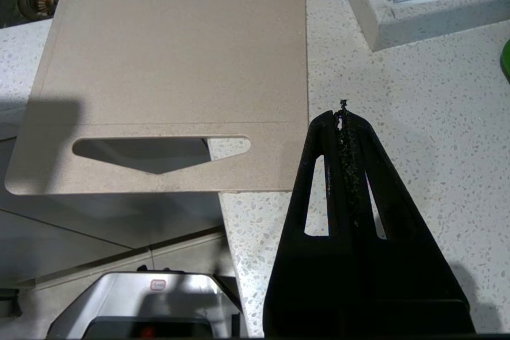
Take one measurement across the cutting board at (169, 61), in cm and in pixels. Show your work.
Real span ≈ 25.1 cm
Opposite edges: (41, 61), (306, 61)
Apparent span = 306 - 41 = 265 px
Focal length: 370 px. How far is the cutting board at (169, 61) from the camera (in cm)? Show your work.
Depth = focal length * real span / apparent span = 370 * 25.1 / 265 = 35.0 cm
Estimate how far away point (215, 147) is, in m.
0.321
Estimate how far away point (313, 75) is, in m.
0.348
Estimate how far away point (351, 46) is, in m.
0.361
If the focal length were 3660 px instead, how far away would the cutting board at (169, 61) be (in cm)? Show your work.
Depth = focal length * real span / apparent span = 3660 * 25.1 / 265 = 346.7 cm
